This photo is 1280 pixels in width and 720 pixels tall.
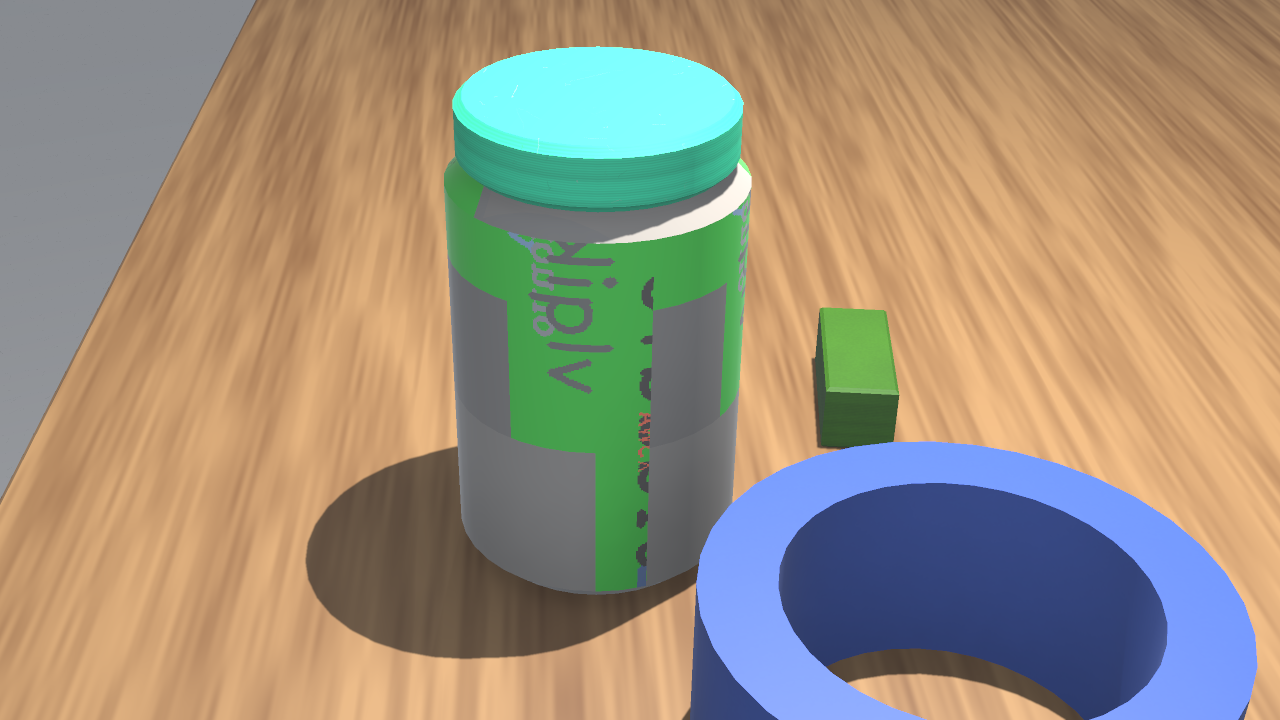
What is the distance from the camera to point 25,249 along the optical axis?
2450mm

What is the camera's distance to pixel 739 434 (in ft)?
1.431

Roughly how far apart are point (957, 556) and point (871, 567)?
2.0cm

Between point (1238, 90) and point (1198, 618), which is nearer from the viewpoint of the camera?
point (1198, 618)

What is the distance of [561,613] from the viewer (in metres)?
0.368

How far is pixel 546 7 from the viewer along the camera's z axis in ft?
2.525

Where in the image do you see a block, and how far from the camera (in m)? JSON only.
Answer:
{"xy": [855, 378], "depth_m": 0.425}

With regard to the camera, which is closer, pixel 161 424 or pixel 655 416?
pixel 655 416

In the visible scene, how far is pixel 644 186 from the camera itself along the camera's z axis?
31.6 cm

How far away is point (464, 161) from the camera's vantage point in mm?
330

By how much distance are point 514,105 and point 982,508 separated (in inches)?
5.36

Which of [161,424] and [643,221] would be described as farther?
[161,424]

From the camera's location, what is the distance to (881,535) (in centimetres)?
34.0

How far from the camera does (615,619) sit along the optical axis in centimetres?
36.6

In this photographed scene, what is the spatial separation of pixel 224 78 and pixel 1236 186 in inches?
16.94

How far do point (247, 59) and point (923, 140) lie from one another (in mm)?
309

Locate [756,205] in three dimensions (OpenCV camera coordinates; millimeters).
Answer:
(44, -58, 570)

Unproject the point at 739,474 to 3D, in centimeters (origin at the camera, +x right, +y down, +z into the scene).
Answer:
(2.8, 3.2, 41.9)
